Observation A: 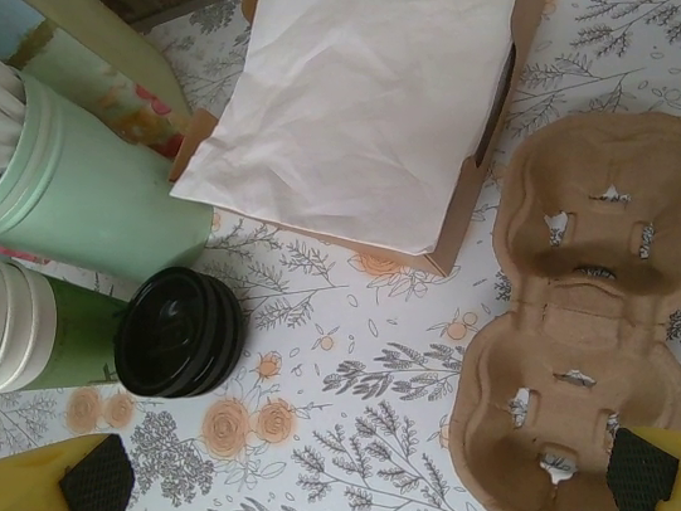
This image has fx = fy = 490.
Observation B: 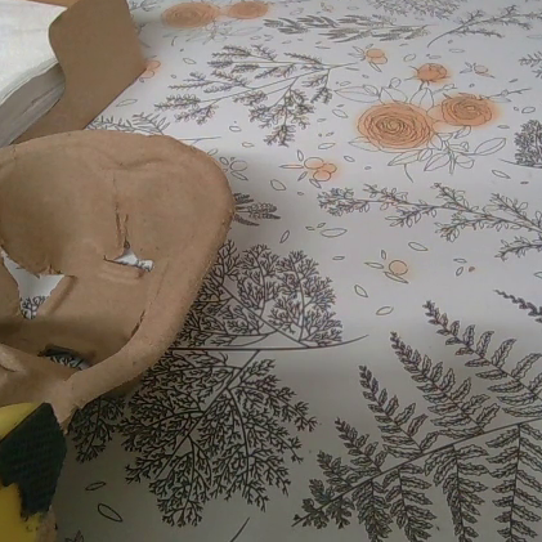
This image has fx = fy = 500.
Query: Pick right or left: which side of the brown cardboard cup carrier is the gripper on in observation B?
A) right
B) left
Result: A
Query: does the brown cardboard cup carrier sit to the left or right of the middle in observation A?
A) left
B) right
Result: B
